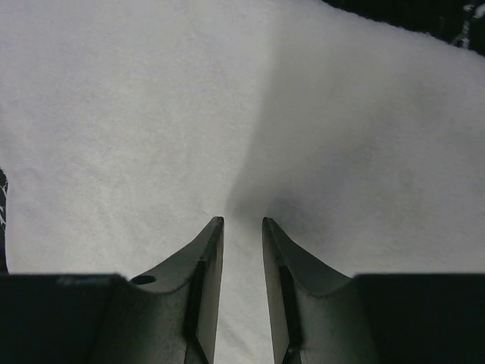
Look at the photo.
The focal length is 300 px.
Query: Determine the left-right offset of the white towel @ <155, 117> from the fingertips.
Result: Left 49 millimeters.
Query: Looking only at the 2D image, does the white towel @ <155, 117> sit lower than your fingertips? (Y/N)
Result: N.
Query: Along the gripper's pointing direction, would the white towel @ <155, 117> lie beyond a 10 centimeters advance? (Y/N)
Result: N.
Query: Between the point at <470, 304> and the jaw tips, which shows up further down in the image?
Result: The point at <470, 304>.
